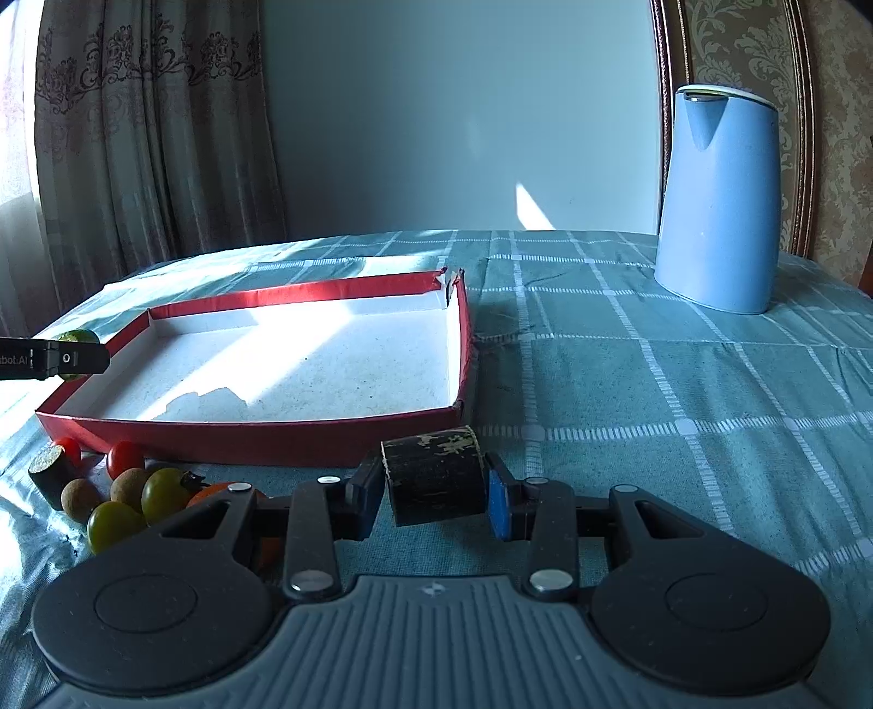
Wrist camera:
the dark cut cylinder at x=435, y=473 physical width ... 3.0 centimetres
less depth (the red cherry tomato at x=125, y=456 vs the blue kettle) ... The red cherry tomato
the dark cut cylinder at x=435, y=473 depth value ... 12.2 centimetres
